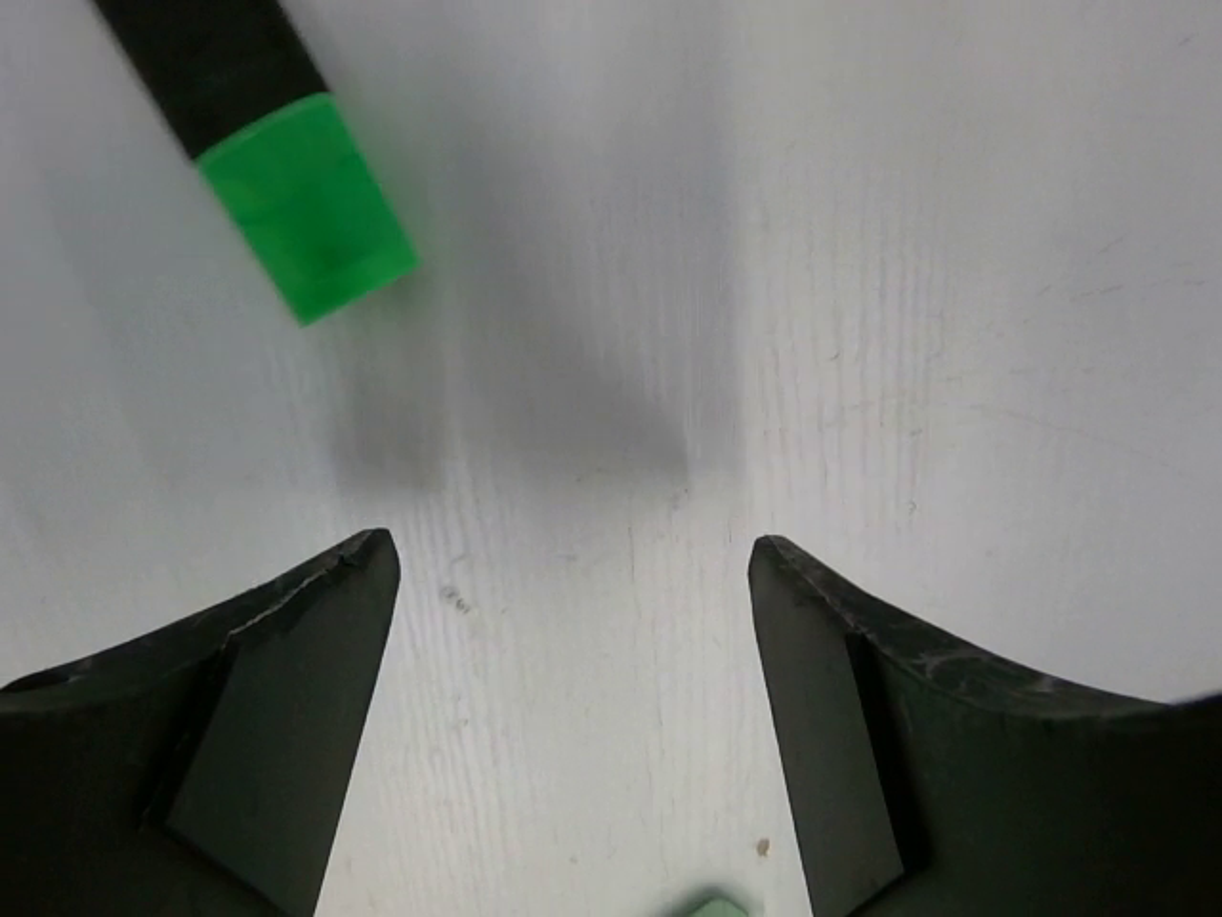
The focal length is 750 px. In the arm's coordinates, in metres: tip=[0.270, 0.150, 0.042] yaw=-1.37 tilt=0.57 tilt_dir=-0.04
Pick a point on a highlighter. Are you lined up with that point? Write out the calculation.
Highlighter: pixel (226, 67)
Where the gripper would land: (558, 501)
Offset right in the image: about -0.054 m
Offset up in the image: about 0.086 m
Image right, in the arm's axes = (cos(yaw), sin(yaw)) = (cos(-1.37), sin(-1.37)) = (0.199, -0.980)
Image up, in the arm's axes = (-sin(yaw), cos(yaw)) = (0.980, 0.199)
Move = offset right * image right + offset up * image up = -0.054 * (0.199, -0.980) + 0.086 * (0.980, 0.199) = (0.074, 0.070) m
Goal = tip + move = (0.270, 0.150) + (0.074, 0.070) = (0.344, 0.220) m
Length of the move = sqrt(0.074^2 + 0.070^2) = 0.102 m
Lined up (within 0.02 m)? 0.102 >= 0.02, so no
